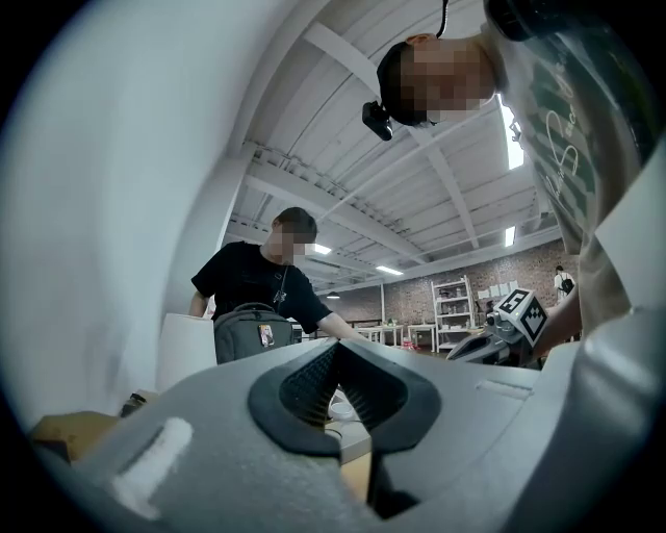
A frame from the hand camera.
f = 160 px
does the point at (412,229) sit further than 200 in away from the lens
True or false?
false

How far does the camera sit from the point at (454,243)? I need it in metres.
3.71

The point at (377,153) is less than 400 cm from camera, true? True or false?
true

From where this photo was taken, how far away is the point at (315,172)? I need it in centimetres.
204

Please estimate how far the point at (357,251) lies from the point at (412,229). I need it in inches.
67

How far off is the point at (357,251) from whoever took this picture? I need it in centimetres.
454

